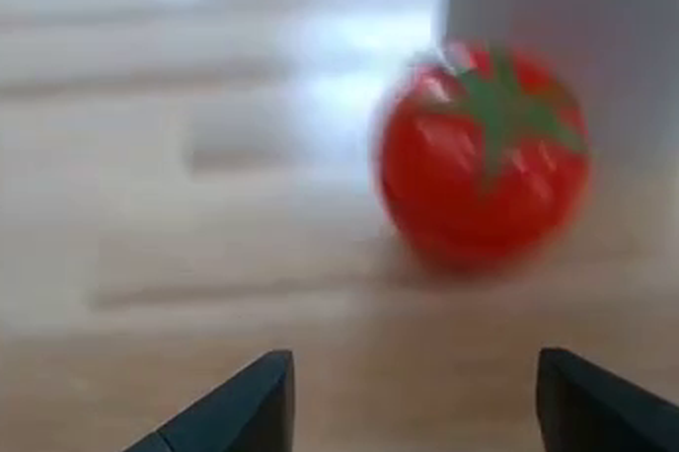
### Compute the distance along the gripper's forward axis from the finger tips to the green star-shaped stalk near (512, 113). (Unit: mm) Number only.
54

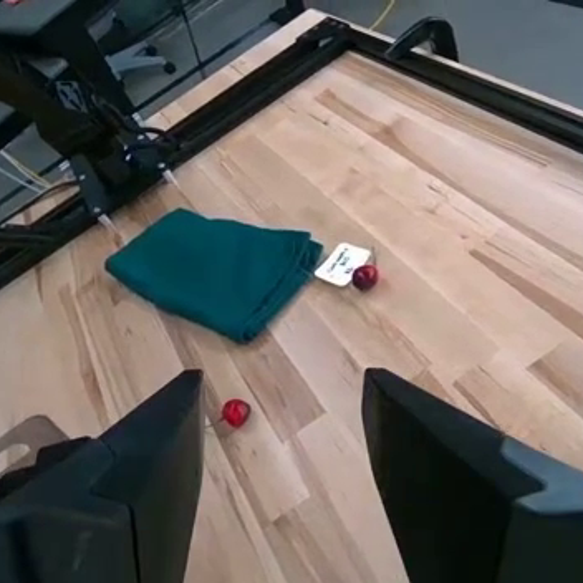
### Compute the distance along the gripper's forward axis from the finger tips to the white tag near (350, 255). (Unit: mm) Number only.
402

